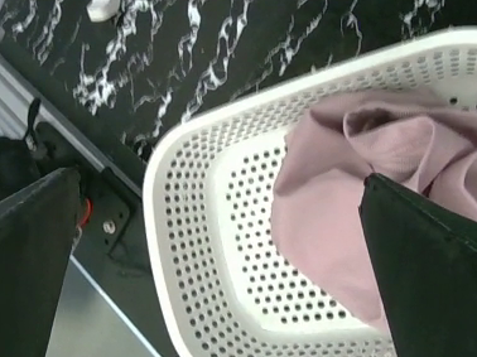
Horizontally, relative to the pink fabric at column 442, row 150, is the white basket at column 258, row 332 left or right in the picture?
Left
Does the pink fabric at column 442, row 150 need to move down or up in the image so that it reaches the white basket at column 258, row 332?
Down
